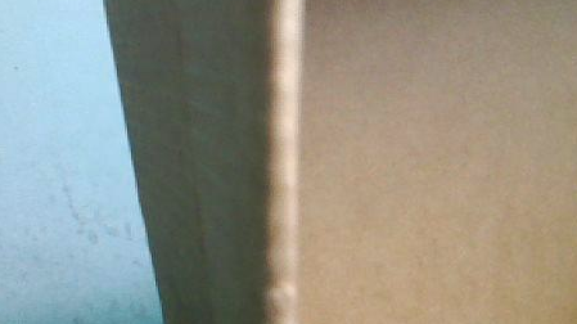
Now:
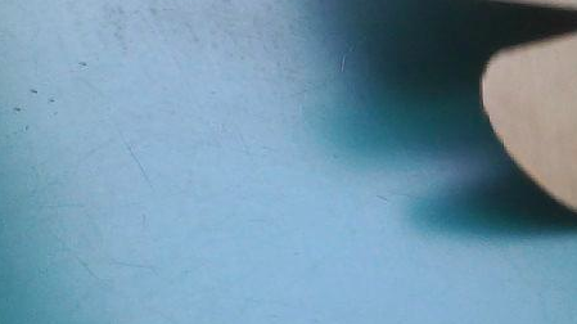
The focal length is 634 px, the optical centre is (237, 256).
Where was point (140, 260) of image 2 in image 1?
out of view
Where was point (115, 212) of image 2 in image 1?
out of view
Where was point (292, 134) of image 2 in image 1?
out of view
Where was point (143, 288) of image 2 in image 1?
out of view
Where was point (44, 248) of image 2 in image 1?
out of view
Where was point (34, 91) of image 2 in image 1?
out of view
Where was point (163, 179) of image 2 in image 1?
out of view
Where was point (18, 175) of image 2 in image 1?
out of view
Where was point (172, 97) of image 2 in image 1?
out of view
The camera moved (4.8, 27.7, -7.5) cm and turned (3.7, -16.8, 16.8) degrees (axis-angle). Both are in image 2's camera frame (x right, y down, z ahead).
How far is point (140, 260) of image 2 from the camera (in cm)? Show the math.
Same point in image 1: out of view, so can't triangulate
Depth ≈ 27.5 cm
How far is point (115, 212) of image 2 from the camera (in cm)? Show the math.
Same point in image 1: out of view, so can't triangulate
Depth ≈ 28.5 cm
